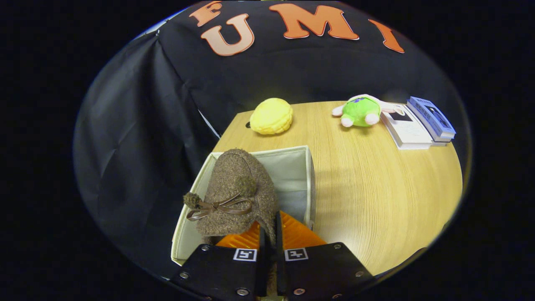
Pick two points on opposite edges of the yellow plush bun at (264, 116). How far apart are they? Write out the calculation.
Real span ≈ 14.3 cm
Opposite edges: (250, 116), (292, 116)
Apparent span = 292 − 250 = 42 px
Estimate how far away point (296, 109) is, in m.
0.580
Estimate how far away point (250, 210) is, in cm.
11.2
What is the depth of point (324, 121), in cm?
47.1
